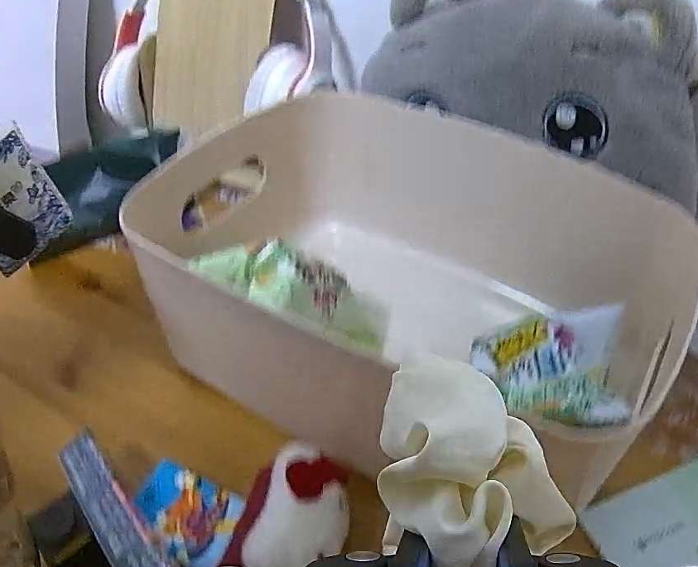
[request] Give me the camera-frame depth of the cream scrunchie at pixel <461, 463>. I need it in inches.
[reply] That's 4 in.
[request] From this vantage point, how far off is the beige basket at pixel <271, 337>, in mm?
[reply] Estimated at 270 mm.
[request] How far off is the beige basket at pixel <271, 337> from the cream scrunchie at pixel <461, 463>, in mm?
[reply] Roughly 166 mm in a straight line.
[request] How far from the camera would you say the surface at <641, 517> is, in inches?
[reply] About 12 in from the camera.
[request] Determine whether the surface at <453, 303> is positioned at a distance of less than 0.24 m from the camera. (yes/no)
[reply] No
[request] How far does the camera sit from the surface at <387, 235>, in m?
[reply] I'd say 0.46 m.
